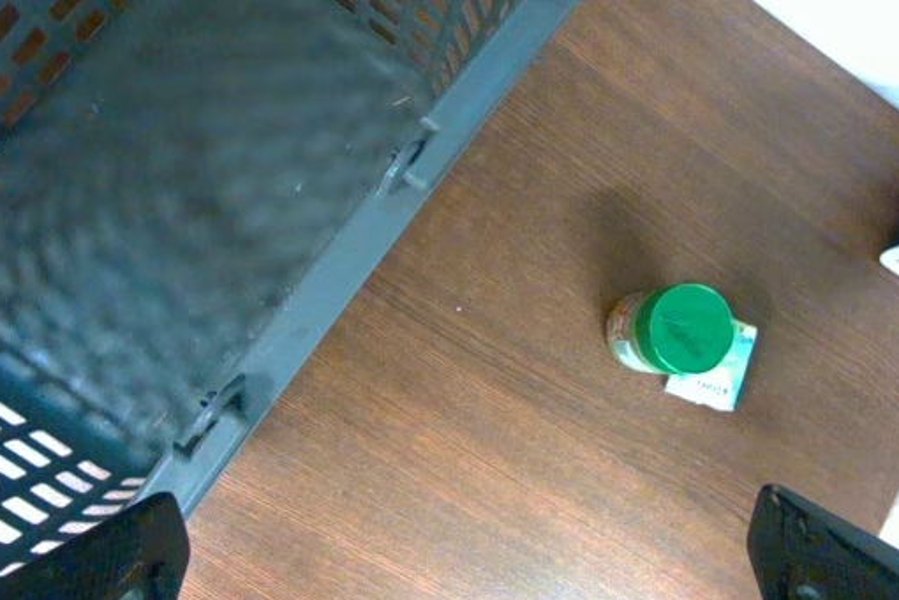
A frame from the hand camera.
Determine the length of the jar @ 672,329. I'd say 0.097 m.
